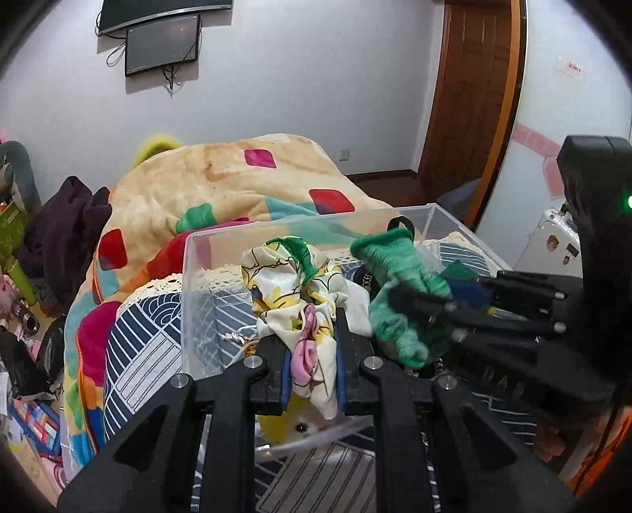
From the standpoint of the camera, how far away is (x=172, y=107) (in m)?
0.952

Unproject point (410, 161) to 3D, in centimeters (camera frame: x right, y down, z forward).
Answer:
(92.1, -92.4, 214.5)

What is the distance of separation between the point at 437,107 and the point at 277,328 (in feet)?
7.547

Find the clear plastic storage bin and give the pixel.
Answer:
[221,252]

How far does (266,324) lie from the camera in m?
0.093

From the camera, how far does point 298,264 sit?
111 millimetres

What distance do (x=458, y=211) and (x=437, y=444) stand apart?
1.786 metres

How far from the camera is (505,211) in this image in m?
0.977

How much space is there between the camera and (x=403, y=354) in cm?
11.4

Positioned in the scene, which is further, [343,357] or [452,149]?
[452,149]

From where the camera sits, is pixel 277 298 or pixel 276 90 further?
pixel 276 90

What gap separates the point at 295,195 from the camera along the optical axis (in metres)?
0.527

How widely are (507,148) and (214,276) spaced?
1.360 meters

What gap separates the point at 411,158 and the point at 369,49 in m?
1.180

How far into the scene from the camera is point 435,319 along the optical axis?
109mm

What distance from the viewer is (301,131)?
57.20 inches

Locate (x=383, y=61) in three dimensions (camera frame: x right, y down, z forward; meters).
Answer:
(0.491, -1.437, 1.323)

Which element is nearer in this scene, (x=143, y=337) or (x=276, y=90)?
(x=143, y=337)
